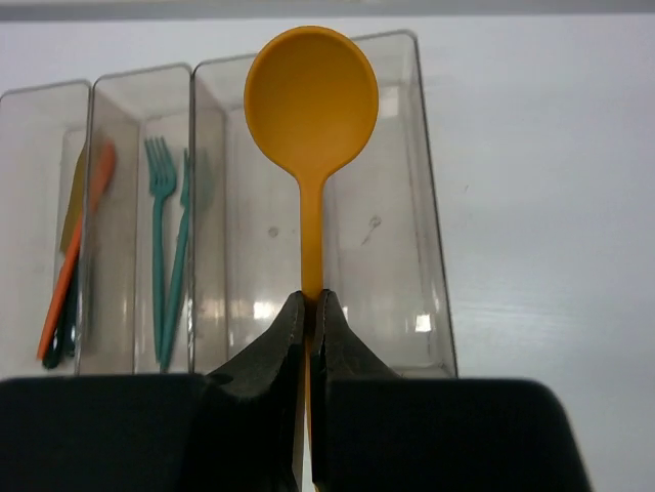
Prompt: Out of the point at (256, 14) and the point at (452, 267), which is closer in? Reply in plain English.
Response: Between the point at (256, 14) and the point at (452, 267), the one more in the foreground is the point at (452, 267).

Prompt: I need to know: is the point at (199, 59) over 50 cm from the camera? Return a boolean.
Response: false

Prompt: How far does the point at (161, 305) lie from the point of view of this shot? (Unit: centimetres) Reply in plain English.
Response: The point at (161, 305) lies at roughly 31.5 cm from the camera.

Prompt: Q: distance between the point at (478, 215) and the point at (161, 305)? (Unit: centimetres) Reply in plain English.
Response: In the real scene, the point at (478, 215) and the point at (161, 305) are separated by 25.1 cm, point to point.

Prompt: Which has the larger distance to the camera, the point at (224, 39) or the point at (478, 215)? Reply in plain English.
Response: Comparing how far the point at (224, 39) and the point at (478, 215) are from the camera, the farther is the point at (224, 39).

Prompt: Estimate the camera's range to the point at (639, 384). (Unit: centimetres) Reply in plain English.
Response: The point at (639, 384) sits 26.2 cm from the camera.

